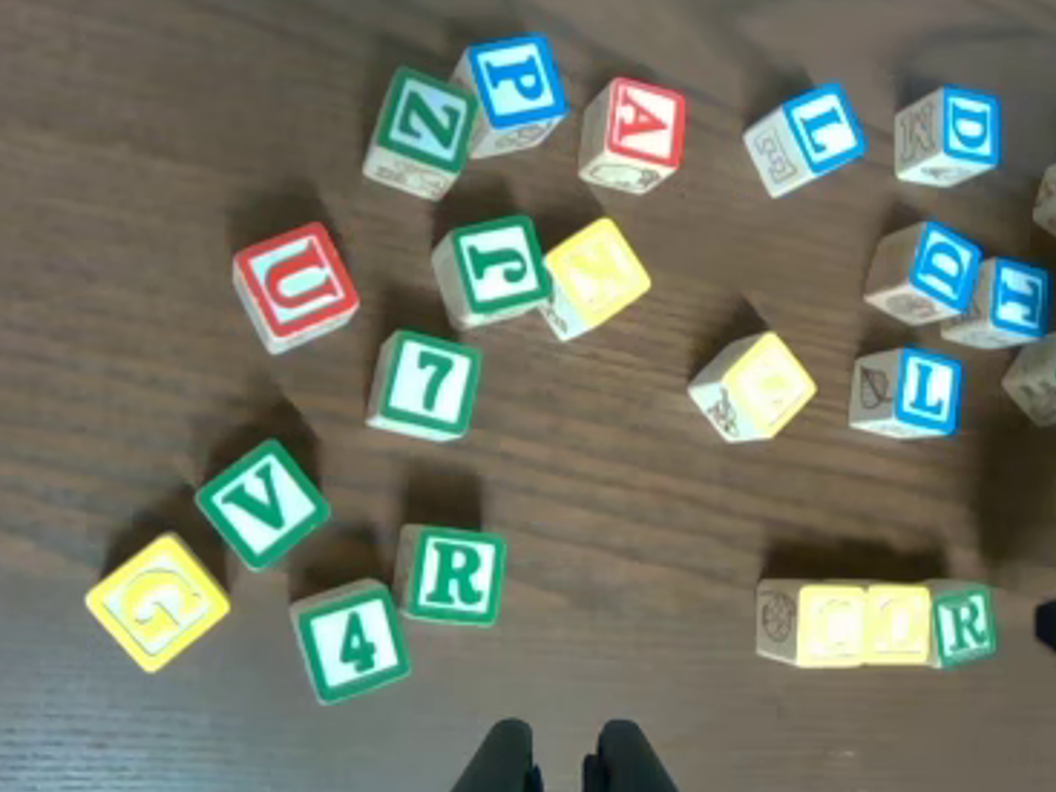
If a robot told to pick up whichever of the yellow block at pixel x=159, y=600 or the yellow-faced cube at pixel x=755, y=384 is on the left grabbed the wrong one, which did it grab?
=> The yellow-faced cube.
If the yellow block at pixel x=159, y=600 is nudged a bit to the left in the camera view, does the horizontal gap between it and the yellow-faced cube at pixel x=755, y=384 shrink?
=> No.
